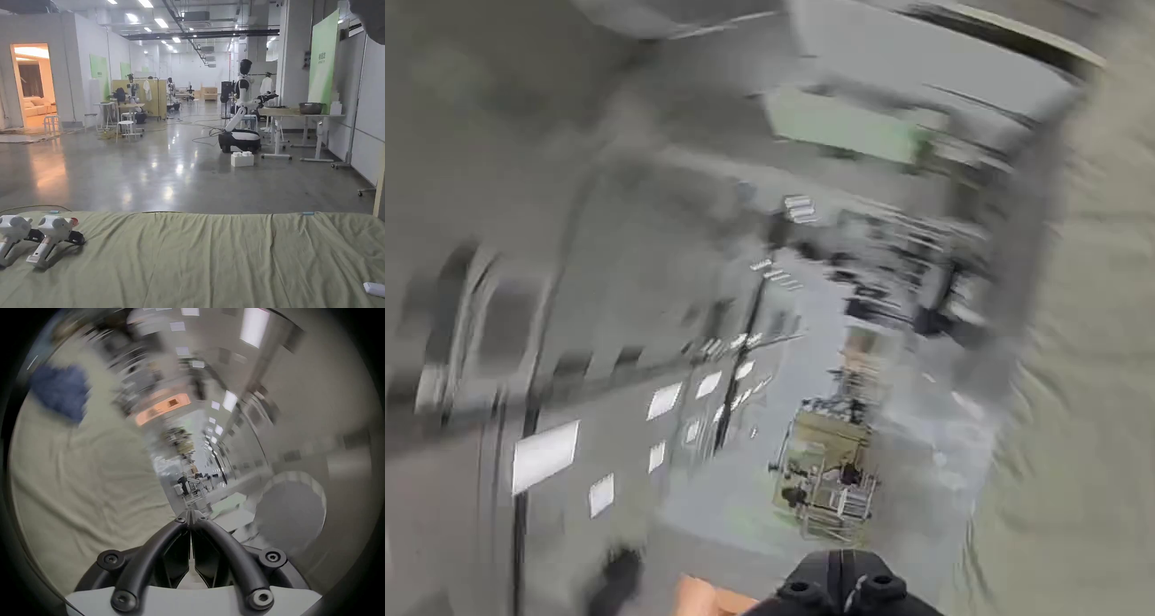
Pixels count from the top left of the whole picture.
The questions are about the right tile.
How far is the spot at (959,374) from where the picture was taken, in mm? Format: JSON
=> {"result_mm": 3667}
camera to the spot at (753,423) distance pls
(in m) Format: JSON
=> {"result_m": 7.985}
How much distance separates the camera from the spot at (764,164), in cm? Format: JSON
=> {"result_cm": 623.5}
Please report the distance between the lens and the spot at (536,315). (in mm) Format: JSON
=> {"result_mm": 3767}
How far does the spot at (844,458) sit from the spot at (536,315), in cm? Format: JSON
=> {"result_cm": 493.1}
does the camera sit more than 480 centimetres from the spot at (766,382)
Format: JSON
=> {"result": true}
